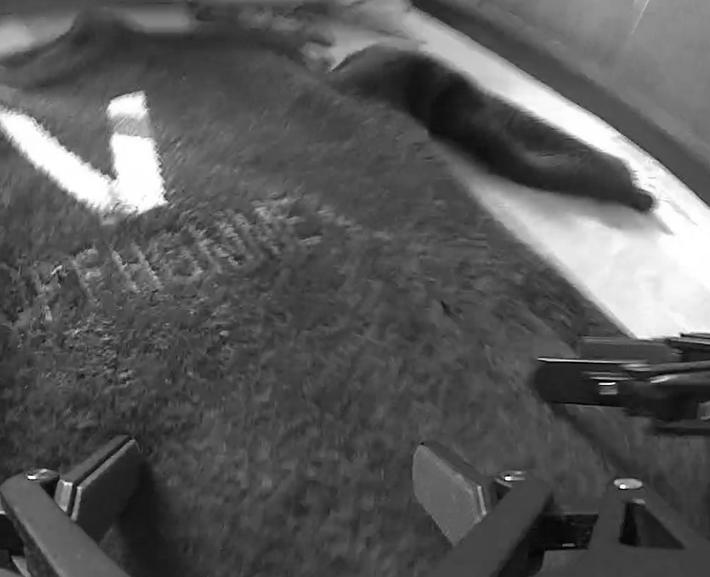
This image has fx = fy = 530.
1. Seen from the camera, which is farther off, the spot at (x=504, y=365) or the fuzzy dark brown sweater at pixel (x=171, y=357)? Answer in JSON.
{"result": "spot at (x=504, y=365)"}
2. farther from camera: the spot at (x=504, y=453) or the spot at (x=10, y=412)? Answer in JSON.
{"result": "spot at (x=504, y=453)"}
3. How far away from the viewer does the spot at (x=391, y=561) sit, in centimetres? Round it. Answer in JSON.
{"result_cm": 14}
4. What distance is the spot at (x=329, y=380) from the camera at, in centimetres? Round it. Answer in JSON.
{"result_cm": 19}
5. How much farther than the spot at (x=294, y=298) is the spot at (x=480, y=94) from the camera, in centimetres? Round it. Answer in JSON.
{"result_cm": 18}
